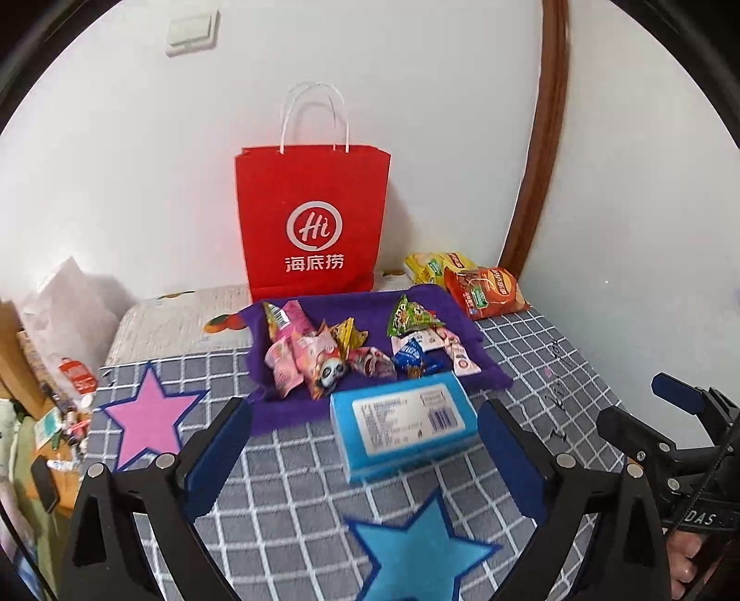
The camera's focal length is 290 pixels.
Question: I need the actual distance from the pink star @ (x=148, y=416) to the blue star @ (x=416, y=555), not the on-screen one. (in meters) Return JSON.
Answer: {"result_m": 0.374}

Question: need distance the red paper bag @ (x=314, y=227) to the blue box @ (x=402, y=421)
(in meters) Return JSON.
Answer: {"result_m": 0.302}

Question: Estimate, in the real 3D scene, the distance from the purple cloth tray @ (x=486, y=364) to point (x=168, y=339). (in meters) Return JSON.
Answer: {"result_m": 0.517}

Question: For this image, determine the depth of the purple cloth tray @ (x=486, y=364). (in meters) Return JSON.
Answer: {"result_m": 0.393}

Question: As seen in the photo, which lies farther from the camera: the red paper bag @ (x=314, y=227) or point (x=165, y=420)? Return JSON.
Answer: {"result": "red paper bag @ (x=314, y=227)"}

